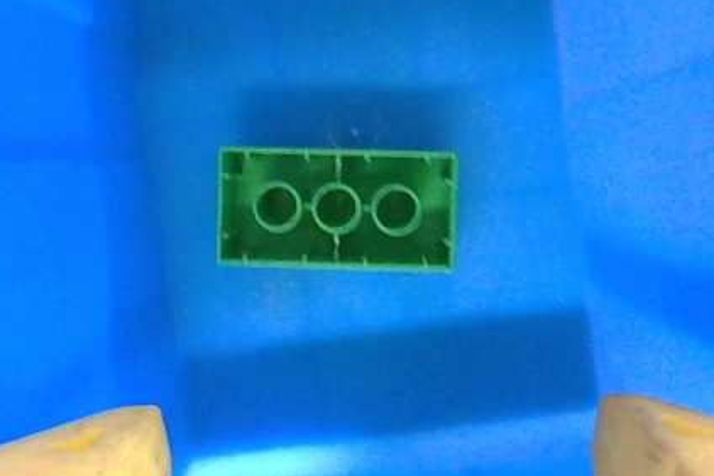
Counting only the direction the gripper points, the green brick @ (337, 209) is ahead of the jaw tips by 9 centimetres.
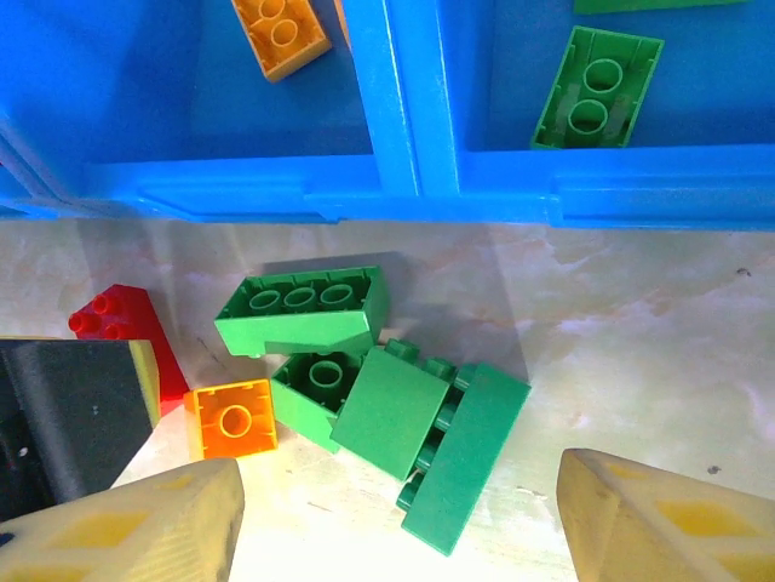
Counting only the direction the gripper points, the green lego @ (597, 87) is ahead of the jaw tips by 12 centimetres.
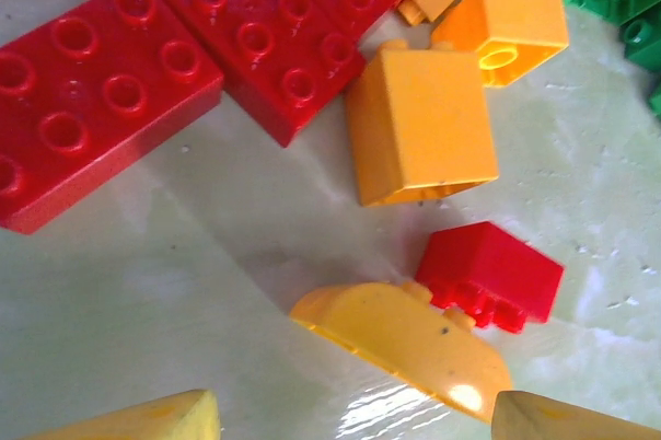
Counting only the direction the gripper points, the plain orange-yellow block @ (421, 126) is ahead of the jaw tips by 5 centimetres.
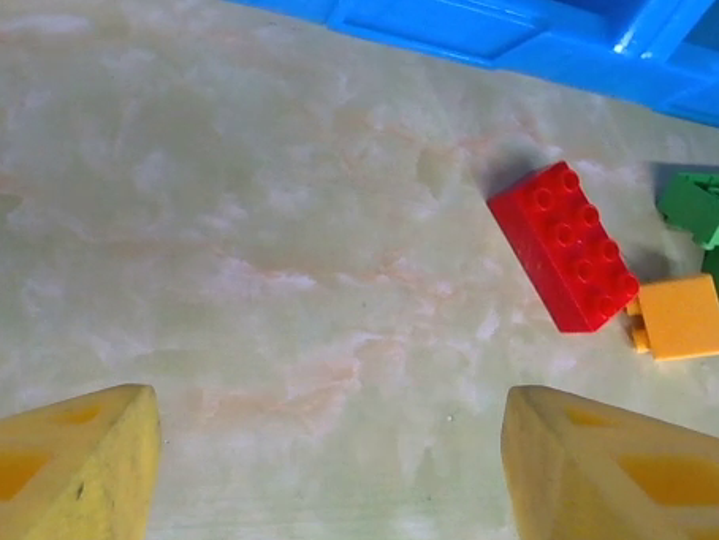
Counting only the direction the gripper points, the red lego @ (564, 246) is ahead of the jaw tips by 13 centimetres.
